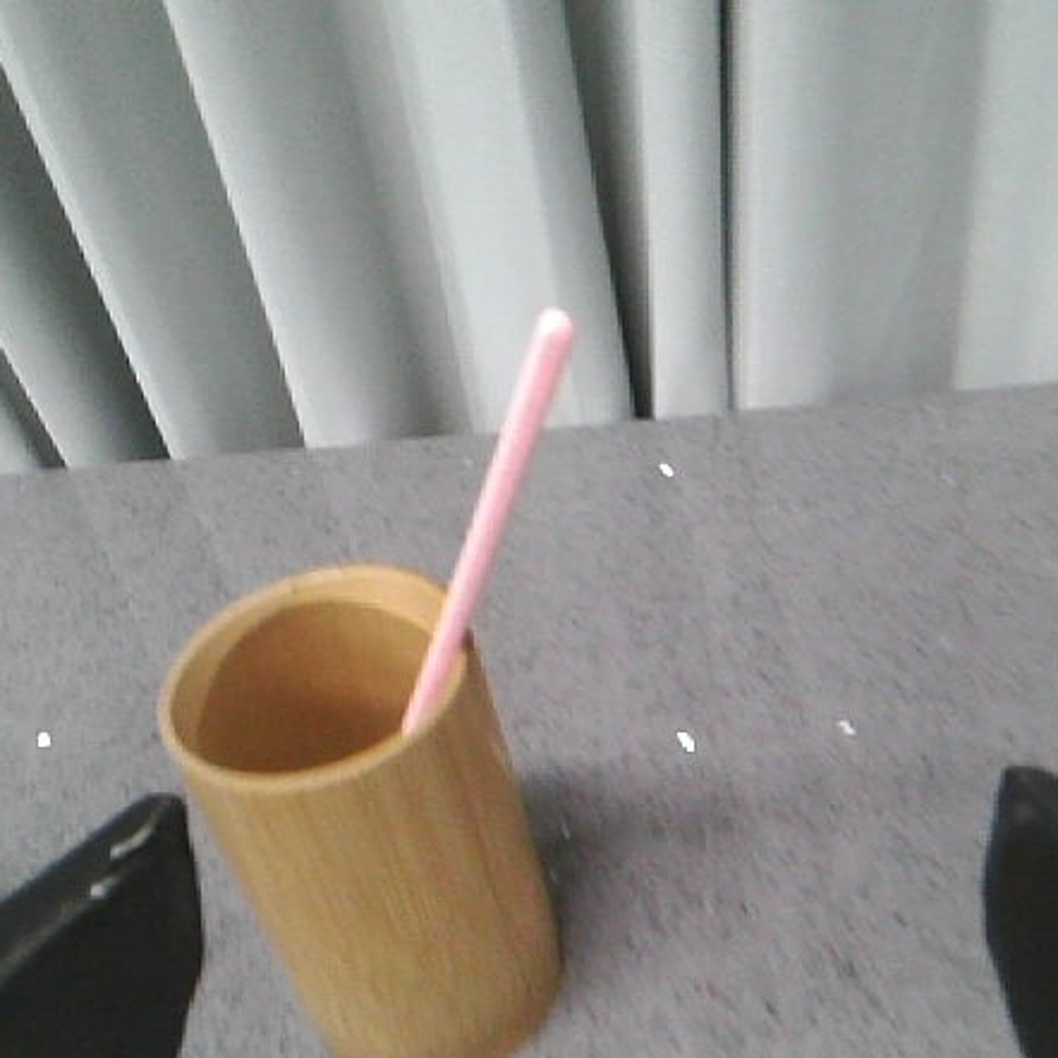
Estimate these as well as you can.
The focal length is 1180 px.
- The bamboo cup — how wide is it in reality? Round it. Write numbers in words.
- seven centimetres
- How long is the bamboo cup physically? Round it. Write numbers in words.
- fifteen centimetres
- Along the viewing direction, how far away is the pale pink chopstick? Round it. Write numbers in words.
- twenty-seven centimetres
